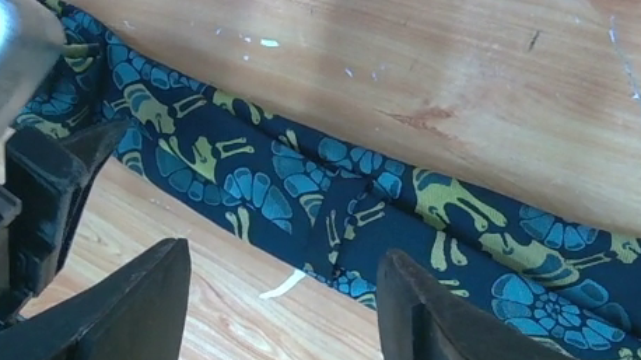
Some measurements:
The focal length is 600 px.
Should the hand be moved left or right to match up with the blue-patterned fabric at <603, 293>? The blue-patterned fabric at <603, 293>? right.
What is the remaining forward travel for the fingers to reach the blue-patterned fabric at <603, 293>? Estimated 0.020 metres.
